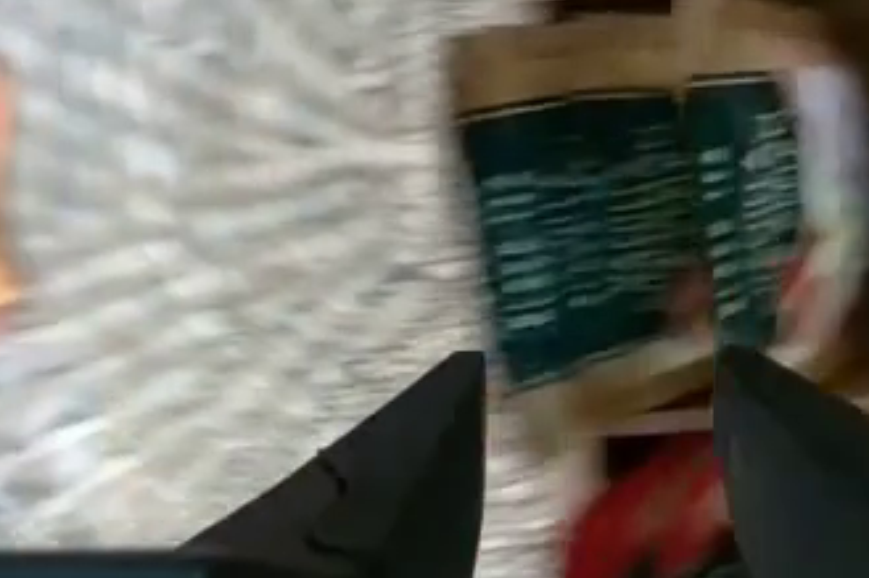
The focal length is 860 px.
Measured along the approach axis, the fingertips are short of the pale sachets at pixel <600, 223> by 1.3 inches.
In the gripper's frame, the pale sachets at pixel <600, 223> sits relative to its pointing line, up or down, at 0.5 inches up.
